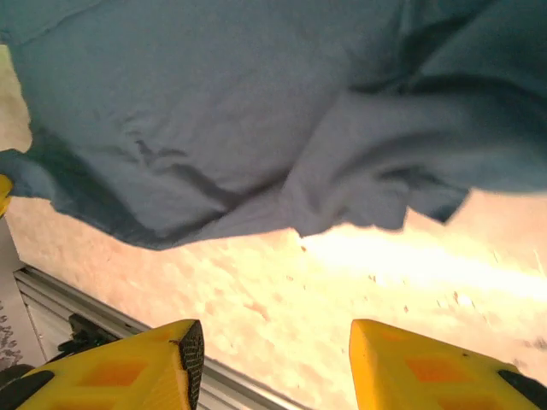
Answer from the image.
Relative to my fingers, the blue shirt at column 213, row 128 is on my left.
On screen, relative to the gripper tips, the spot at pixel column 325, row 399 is lower.
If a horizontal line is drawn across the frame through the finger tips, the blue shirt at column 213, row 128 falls above it.
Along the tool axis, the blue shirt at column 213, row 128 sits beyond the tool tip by 0.179m.
